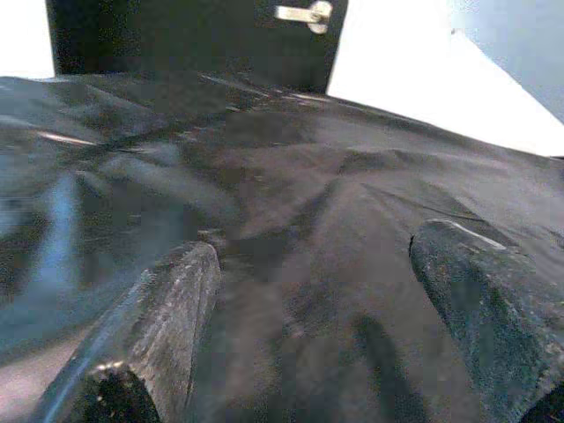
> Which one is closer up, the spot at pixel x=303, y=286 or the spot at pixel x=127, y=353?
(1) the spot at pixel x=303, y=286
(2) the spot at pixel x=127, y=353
2
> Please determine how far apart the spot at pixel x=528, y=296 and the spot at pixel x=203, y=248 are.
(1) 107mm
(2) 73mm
2
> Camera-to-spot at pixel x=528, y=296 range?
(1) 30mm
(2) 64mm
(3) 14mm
2
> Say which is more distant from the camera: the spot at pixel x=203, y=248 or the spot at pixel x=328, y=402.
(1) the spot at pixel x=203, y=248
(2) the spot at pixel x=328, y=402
2
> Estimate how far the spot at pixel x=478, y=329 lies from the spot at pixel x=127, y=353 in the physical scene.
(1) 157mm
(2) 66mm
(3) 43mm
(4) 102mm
2
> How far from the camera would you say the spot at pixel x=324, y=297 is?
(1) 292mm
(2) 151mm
2
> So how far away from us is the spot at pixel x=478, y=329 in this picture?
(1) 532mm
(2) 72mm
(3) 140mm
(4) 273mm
2
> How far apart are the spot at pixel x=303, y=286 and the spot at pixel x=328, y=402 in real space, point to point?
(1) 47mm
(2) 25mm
1
